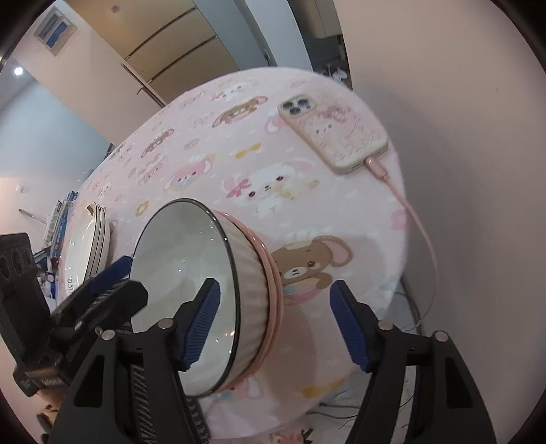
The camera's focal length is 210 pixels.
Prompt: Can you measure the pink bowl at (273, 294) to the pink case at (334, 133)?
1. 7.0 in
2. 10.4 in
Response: 1

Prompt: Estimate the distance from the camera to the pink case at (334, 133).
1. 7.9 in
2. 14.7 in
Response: 1

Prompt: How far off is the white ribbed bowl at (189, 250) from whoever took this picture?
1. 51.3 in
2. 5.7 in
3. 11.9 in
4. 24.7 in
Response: 2

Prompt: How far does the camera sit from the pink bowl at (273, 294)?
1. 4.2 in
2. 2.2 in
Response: 1

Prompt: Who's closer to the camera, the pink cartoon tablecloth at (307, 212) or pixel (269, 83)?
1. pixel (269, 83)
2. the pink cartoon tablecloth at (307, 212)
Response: 2

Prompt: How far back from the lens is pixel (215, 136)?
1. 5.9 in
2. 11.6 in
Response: 2

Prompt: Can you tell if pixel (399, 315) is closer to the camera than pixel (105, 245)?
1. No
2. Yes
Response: 1

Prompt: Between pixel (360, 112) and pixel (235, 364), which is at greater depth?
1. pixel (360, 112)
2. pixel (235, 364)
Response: 1

